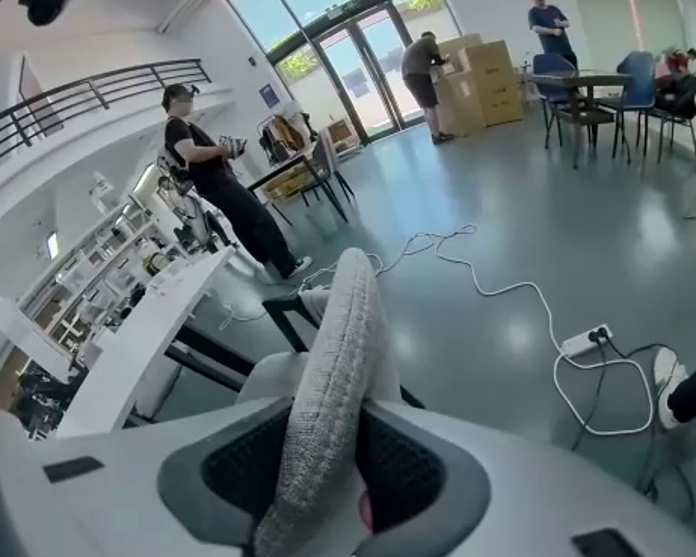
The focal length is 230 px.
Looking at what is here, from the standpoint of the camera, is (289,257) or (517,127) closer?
(289,257)

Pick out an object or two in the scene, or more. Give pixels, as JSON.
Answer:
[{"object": "backrest", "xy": [340, 343]}]

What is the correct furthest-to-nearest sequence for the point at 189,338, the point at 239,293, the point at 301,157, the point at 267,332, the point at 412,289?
the point at 239,293
the point at 301,157
the point at 267,332
the point at 412,289
the point at 189,338

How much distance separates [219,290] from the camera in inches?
98.19

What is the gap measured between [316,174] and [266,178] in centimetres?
49.5

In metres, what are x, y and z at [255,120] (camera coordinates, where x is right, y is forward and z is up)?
(-1.997, 4.302, 3.590)

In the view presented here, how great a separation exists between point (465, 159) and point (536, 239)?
1.525 meters

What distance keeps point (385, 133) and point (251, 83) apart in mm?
3118

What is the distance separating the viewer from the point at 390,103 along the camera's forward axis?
4024 millimetres

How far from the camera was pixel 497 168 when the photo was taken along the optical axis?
1759 mm

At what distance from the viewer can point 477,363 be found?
779 mm

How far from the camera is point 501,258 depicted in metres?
1.077

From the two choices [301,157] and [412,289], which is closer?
[412,289]

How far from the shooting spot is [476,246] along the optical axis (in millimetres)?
1220

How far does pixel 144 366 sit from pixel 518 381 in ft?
3.426

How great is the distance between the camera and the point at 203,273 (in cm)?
47.3

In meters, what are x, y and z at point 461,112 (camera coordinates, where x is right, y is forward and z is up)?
(1.522, 2.508, 2.187)

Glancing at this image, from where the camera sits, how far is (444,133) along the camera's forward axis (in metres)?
2.757
